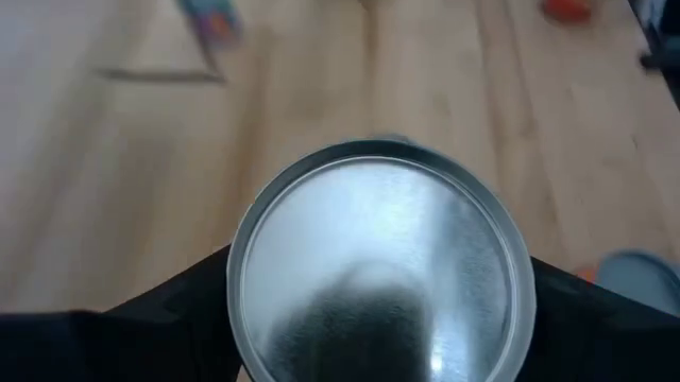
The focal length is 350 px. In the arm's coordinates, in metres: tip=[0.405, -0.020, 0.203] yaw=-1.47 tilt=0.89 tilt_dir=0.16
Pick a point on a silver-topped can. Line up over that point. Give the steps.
Silver-topped can: pixel (378, 270)
Where the gripper would land: (374, 254)
Gap right in the picture ≈ 0.000 m
Gap up in the picture ≈ -0.013 m
Picture right, in the arm's axes = (cos(yaw), sin(yaw)) = (cos(-1.47), sin(-1.47)) = (0.101, -0.995)
Picture up, in the arm's axes = (-sin(yaw), cos(yaw)) = (0.995, 0.101)
Move = gap right × picture right + gap up × picture up = 0.000 × (0.101, -0.995) + (-0.013) × (0.995, 0.101) = (-0.013, -0.001) m
New position = tip + move = (0.405, -0.020) + (-0.013, -0.001) = (0.392, -0.021) m
Distance to move = √((-0.013)² + (-0.001)²) = 0.013 m
Lined up already (within 0.02 m)? 0.013 < 0.02, so yes
